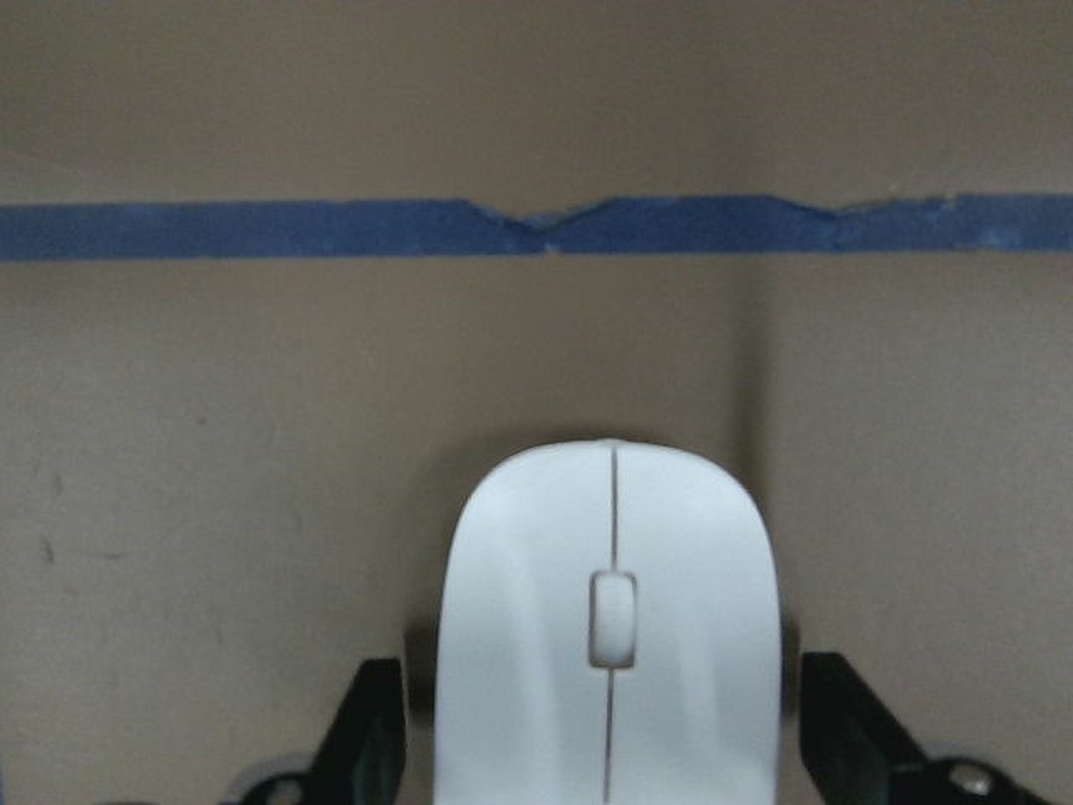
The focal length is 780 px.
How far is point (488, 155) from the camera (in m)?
0.137
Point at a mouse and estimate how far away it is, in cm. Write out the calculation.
Pixel: (609, 661)
Opposite edges: (441, 622), (778, 622)
Span in the image = 778 − 441 = 337 px
Actual span ≈ 5.6 cm
Distance = focal length × actual span / span in the image = 780 × 5.6 / 337 = 13.0 cm
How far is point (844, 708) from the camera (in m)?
0.127
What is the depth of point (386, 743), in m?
0.133
